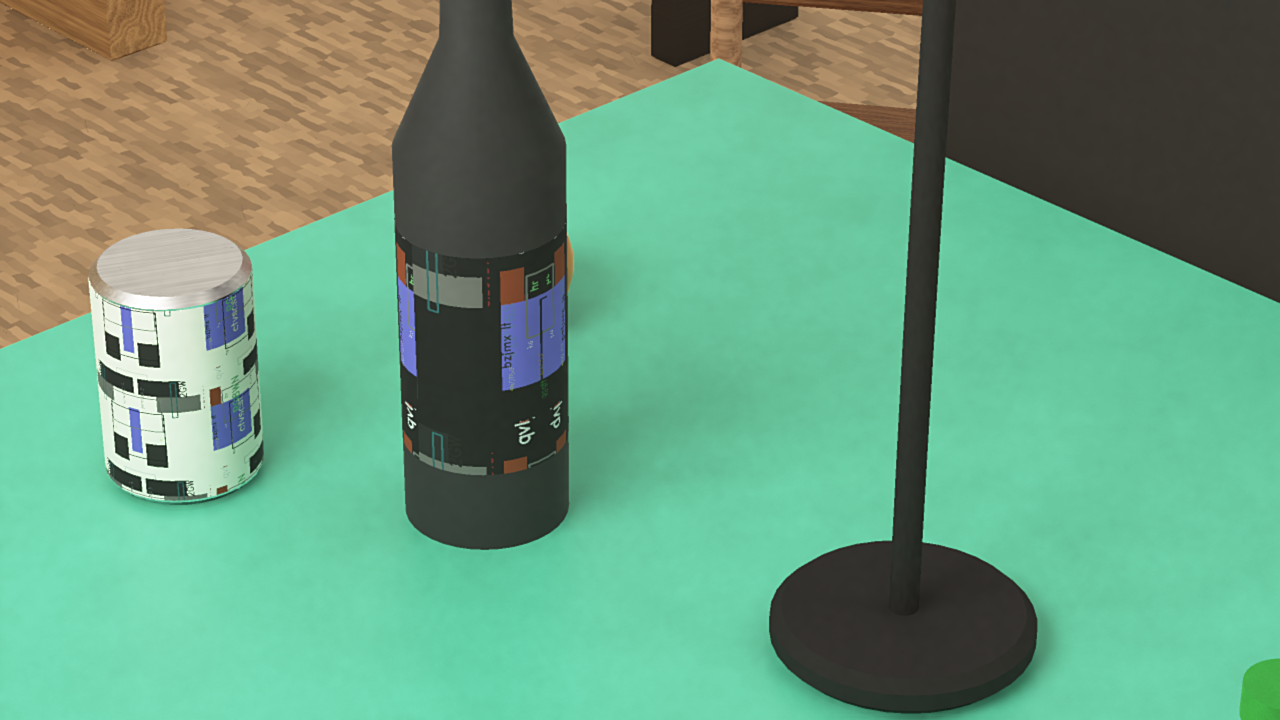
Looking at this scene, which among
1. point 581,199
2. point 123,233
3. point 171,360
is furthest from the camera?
point 123,233

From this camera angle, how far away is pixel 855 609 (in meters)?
1.421

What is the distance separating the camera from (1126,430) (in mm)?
1586

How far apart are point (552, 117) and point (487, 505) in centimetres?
18.2

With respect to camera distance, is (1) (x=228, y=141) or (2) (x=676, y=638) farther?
(1) (x=228, y=141)

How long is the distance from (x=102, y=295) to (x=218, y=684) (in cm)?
19.4

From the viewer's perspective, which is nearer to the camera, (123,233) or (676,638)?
(676,638)

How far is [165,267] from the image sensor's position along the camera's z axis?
1.494 m

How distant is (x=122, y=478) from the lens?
1525 mm

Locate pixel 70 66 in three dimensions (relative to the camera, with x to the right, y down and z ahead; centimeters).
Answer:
(-71.3, -36.8, 412.2)

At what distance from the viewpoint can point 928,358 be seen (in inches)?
53.47

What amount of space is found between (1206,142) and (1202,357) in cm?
34.1

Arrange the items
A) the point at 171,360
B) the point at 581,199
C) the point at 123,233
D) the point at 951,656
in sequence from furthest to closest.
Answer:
the point at 123,233 > the point at 581,199 > the point at 171,360 > the point at 951,656

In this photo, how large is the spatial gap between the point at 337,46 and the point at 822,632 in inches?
112.42

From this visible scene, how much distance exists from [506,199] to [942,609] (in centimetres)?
25.8

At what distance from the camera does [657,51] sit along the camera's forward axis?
4135 millimetres

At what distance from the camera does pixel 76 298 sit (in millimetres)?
3603

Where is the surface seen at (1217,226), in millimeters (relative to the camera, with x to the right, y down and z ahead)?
(347, -80, 1976)

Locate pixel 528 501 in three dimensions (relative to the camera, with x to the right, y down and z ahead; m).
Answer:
(-0.050, 0.064, 1.488)

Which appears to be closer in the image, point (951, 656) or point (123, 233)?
point (951, 656)

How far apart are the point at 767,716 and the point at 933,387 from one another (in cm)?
28.8

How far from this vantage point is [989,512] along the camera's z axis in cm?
152.2

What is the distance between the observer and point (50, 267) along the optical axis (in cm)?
366.4
